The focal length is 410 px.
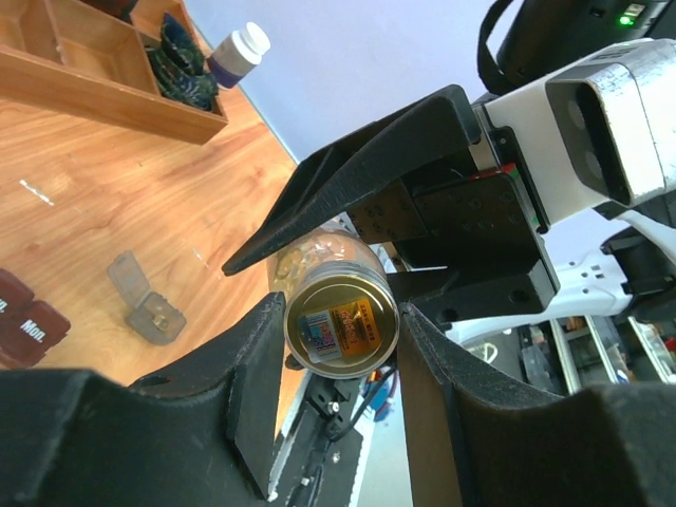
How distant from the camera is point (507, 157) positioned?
0.168 meters

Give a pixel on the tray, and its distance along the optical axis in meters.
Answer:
[116,106], 0.377 meters

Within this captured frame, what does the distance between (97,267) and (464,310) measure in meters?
0.288

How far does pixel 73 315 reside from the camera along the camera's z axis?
0.296m

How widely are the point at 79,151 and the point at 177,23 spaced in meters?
0.158

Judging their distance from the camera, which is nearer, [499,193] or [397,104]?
[499,193]

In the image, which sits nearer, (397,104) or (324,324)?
(324,324)

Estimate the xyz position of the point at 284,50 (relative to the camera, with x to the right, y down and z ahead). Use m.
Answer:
(-0.098, -0.337, 0.668)

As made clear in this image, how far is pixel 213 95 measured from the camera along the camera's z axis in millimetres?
458

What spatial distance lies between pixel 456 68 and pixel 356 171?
548 mm

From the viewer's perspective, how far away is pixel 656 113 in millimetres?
110

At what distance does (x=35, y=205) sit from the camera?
308mm

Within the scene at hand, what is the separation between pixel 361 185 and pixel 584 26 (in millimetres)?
119

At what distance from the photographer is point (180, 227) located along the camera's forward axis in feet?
1.356

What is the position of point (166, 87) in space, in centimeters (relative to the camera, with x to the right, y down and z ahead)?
(-18.2, -17.3, 41.7)

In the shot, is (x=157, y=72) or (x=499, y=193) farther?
(x=157, y=72)

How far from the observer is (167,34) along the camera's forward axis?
398 millimetres

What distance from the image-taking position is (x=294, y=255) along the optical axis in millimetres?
175
